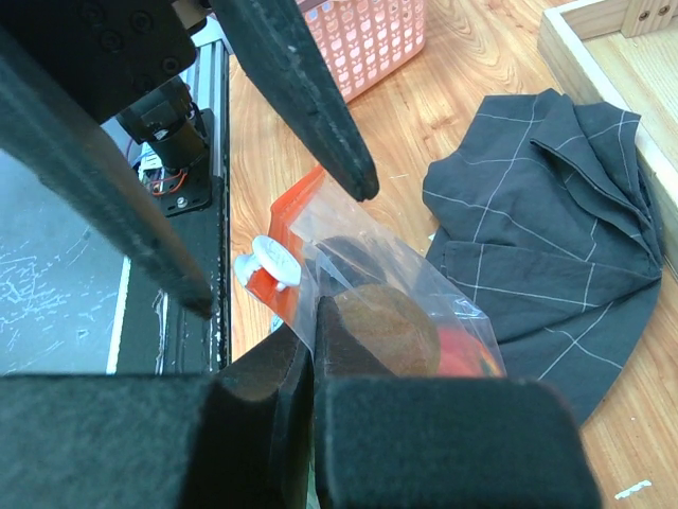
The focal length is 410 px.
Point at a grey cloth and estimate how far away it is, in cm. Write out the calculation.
Pixel: (549, 233)
Opposite edges: (446, 158), (656, 301)
Size in the image = √((656 - 446)² + (301 - 158)²) = 254 px
True size ≈ 21.7 cm
Distance = focal length × true size / size in the image = 410 × 21.7 / 254 = 35.0 cm
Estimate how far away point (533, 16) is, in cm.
57.8
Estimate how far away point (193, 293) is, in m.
0.084
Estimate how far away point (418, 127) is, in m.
0.515
